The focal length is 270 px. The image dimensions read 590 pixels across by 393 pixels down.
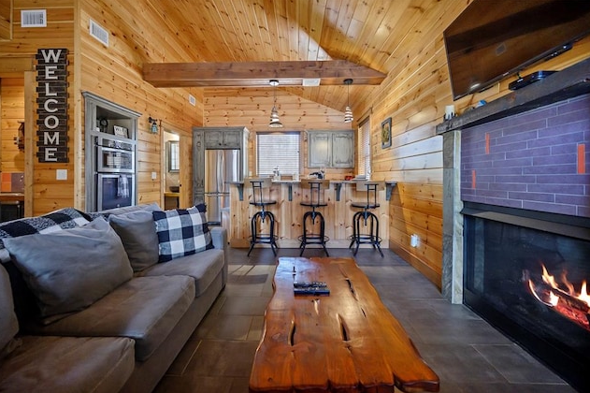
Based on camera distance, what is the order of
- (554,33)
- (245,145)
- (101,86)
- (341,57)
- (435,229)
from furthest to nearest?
(245,145), (341,57), (101,86), (435,229), (554,33)

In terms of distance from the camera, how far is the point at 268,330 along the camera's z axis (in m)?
1.20

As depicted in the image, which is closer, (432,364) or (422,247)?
(432,364)

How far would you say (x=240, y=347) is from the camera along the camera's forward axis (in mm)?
1796

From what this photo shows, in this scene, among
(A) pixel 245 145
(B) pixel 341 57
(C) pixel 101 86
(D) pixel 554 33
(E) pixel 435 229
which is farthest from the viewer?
(A) pixel 245 145

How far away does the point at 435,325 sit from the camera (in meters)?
2.08

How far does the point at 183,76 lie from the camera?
4.56 m

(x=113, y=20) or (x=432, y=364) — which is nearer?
(x=432, y=364)

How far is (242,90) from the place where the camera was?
23.6ft

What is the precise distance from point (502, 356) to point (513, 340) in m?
0.25

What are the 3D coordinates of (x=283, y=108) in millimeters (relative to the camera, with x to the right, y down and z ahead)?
(-304, -2355, 7197)

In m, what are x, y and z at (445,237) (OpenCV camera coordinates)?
(1.41, 0.38, 2.55)

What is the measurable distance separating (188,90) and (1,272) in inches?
242

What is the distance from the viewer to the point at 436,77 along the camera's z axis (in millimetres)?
2872

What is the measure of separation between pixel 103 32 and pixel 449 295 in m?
5.17

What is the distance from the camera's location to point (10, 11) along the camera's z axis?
10.9 feet

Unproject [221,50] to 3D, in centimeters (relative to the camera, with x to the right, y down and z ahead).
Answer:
(-156, -306, 567)

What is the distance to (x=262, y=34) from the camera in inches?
176

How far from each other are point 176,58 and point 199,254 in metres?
4.85

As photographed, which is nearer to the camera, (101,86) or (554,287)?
(554,287)

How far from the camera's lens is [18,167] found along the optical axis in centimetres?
431

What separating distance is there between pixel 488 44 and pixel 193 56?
5944 millimetres

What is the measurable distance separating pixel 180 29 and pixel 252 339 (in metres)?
5.57
